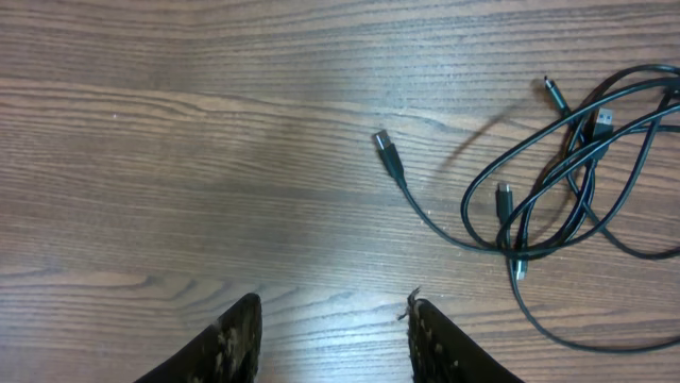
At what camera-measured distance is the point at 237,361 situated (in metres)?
0.075

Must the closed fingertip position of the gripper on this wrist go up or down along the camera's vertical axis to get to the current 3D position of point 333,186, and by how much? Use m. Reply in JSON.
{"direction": "up", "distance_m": 0.038}

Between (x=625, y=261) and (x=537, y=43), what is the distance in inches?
8.29

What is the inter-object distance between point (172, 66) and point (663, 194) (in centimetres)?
42.7

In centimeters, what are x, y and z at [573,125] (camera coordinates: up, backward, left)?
(5.6, -28.4, -19.3)

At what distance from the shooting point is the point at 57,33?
26.7 centimetres

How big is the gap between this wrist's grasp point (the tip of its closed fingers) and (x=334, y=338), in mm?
250

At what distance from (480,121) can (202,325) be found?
0.305m

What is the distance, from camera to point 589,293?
31.5 centimetres

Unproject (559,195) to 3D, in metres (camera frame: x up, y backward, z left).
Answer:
(-0.003, -0.296, -0.189)

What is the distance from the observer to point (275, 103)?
0.279 m

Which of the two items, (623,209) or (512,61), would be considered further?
(623,209)

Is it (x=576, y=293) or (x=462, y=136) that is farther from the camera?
(x=576, y=293)

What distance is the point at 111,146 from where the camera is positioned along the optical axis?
0.284 m

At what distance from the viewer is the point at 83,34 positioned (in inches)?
10.51

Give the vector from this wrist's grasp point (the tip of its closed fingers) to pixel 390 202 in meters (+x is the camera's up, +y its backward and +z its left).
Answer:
(0.025, -0.201, -0.043)

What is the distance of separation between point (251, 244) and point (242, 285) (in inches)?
1.60

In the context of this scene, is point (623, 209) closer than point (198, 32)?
No

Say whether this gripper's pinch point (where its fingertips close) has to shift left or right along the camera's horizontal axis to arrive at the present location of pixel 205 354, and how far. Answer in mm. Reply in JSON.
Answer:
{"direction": "left", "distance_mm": 23}

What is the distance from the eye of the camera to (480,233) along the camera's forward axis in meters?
0.303

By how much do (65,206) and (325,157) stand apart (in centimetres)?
22.8

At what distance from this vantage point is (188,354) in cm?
6.2

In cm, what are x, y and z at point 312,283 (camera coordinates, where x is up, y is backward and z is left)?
(-8.2, -31.1, 2.5)

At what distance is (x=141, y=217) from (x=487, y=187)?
298 mm

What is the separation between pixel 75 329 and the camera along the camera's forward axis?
31.7 centimetres
